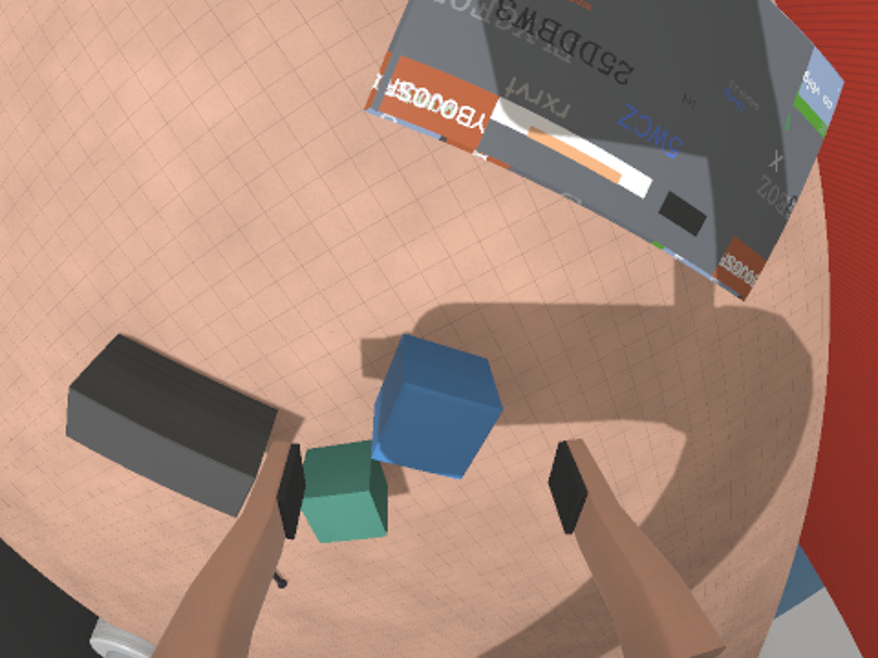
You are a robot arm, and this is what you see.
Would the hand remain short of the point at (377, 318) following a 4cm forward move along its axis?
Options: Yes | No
Yes

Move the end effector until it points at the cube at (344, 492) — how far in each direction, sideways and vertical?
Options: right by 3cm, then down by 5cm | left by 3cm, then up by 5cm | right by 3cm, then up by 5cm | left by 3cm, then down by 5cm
left by 3cm, then down by 5cm

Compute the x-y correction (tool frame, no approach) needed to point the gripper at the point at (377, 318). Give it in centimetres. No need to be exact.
Left by 2cm, then up by 2cm

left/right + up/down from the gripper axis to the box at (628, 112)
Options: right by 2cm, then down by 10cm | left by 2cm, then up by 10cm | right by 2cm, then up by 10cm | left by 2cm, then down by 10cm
right by 2cm, then up by 10cm

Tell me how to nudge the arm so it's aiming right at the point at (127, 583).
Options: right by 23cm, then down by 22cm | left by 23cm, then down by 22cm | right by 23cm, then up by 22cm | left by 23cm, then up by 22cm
left by 23cm, then down by 22cm

